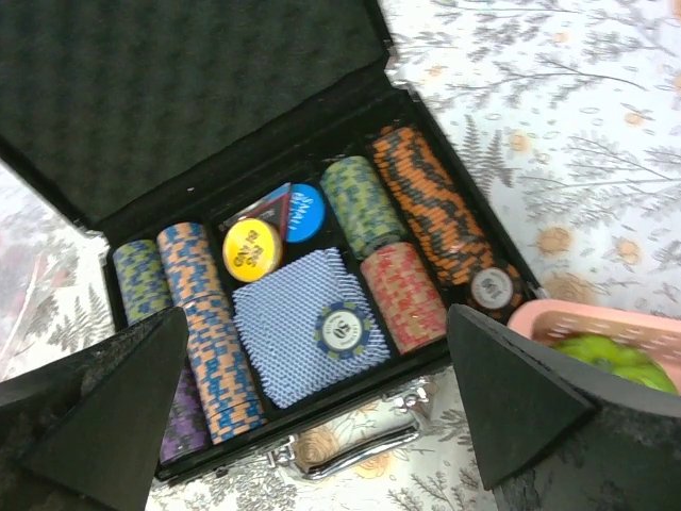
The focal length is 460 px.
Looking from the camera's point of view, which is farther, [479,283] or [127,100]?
[127,100]

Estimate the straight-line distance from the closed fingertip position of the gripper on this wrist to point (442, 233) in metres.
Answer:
0.18

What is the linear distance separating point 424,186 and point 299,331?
13.3 cm

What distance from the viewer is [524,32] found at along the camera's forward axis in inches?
14.99

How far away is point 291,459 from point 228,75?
0.921ft

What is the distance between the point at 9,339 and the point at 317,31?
41.0 cm

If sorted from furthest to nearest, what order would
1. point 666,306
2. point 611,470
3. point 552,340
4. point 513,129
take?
point 513,129, point 666,306, point 552,340, point 611,470

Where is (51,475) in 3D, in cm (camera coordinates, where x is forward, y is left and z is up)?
(7.3, 4.8, -3.7)

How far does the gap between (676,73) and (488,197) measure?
155mm

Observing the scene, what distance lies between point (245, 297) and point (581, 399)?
0.30m

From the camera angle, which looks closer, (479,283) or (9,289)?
(479,283)

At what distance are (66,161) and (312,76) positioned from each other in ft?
0.67

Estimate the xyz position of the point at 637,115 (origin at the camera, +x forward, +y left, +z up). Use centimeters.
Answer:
(33.7, -21.2, 10.0)

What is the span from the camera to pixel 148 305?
35.3 centimetres

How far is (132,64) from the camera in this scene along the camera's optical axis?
0.32 m

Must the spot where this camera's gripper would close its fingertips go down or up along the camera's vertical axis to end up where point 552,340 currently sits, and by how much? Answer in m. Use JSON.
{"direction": "down", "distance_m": 0.029}

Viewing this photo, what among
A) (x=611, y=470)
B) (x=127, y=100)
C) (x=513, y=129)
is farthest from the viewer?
(x=513, y=129)

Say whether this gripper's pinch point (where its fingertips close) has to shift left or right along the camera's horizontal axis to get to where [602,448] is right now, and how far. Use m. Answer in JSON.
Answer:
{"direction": "right", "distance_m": 0.047}

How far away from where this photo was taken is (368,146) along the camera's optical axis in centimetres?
36.0

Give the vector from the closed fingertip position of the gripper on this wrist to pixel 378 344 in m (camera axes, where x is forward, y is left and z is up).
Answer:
(0.162, -0.033, -0.040)

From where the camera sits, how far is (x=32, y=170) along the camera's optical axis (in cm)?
34.8

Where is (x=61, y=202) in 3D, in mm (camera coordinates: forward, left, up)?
(367, 231, 44)

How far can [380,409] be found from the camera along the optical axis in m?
0.33

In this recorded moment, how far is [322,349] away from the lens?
31.8 cm

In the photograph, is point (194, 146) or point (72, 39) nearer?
point (72, 39)

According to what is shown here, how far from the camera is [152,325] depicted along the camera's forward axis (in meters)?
0.12

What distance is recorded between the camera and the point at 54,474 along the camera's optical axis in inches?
2.92
